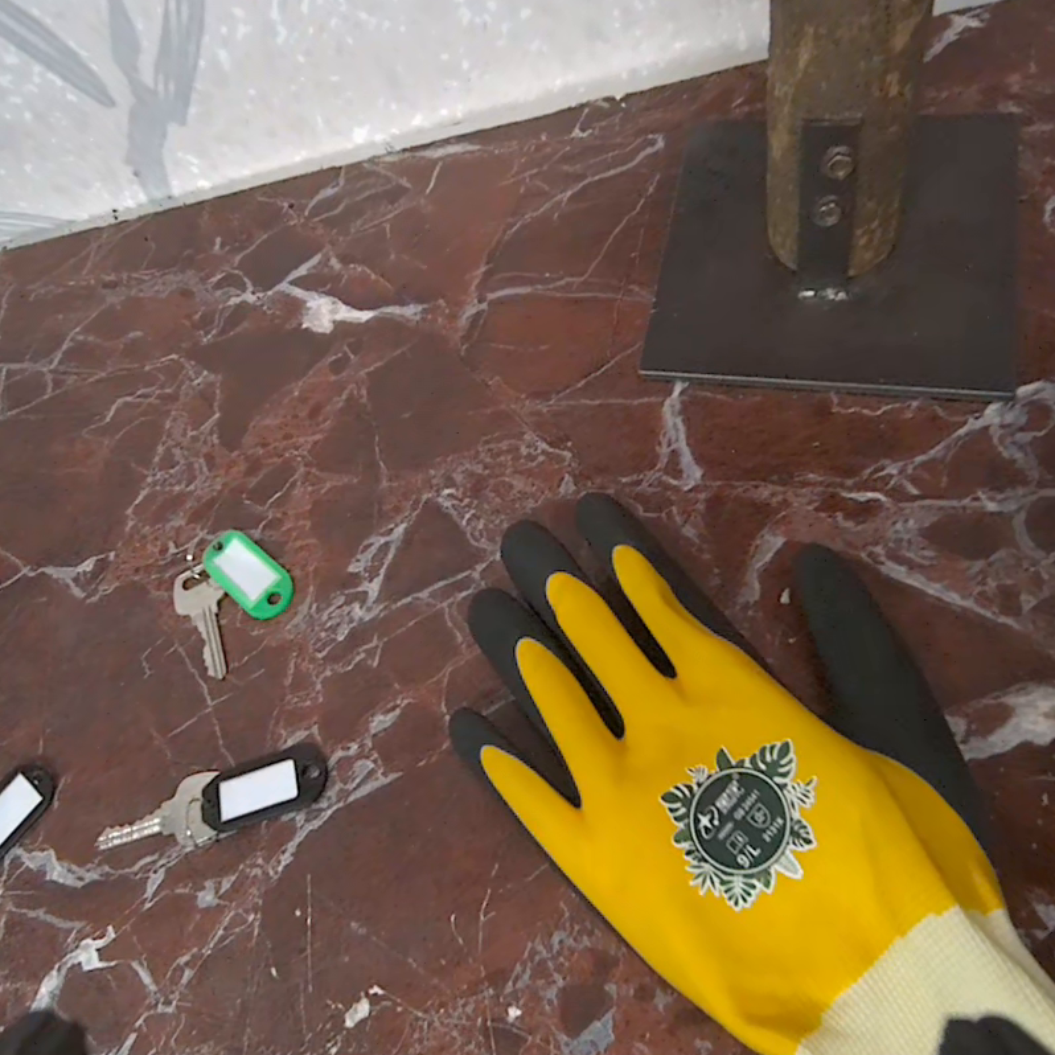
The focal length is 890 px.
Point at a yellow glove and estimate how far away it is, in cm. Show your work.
Location: (770, 852)
Edges: (678, 988), (952, 743)
Size in pixels = sqrt((952 - 678)^2 + (988 - 743)^2) = 368 px
True size ≈ 10.6 cm
Distance from the camera = focal length * true size / size in pixels = 890 * 10.6 / 368 = 25.6 cm
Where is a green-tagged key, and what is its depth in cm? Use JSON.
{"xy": [241, 565], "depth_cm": 38.1}
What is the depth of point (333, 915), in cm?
30.8
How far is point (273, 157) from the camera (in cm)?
53.0
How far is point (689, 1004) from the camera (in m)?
0.271
